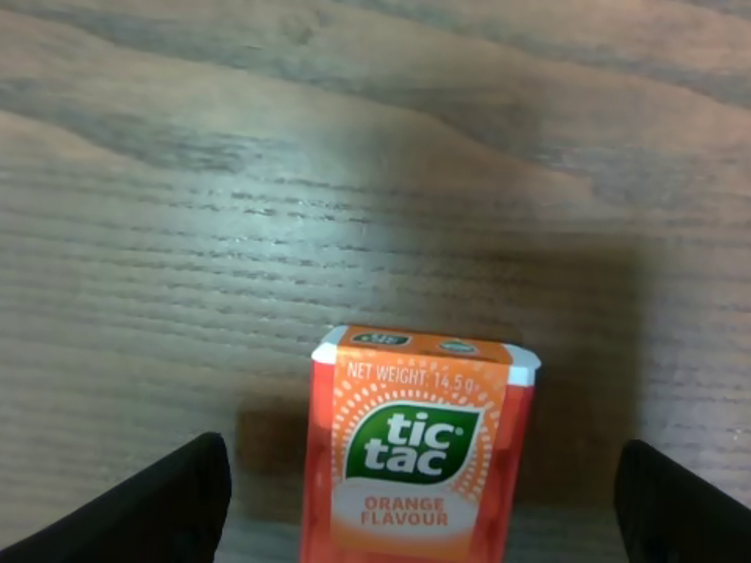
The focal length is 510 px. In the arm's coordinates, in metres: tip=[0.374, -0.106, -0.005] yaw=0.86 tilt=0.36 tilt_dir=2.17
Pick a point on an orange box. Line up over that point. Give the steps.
Orange box: pixel (421, 454)
Spot straight below the gripper: (412, 470)
Gap right in the image ≈ 0.001 m
Gap up in the image ≈ 0.008 m
Image right, in the arm's axes = (cos(yaw), sin(yaw)) = (cos(0.86), sin(0.86)) = (0.652, 0.758)
Image up, in the arm's axes = (-sin(yaw), cos(yaw)) = (-0.758, 0.652)
Move = gap right * image right + gap up * image up = 0.001 * (0.652, 0.758) + 0.008 * (-0.758, 0.652) = (-0.005, 0.006) m
Goal = tip + move = (0.374, -0.106) + (-0.005, 0.006) = (0.369, -0.100) m
Distance to move = sqrt((-0.005)^2 + 0.006^2) = 0.008 m
Lined up already (within 0.02 m)? 0.008 < 0.02, so yes
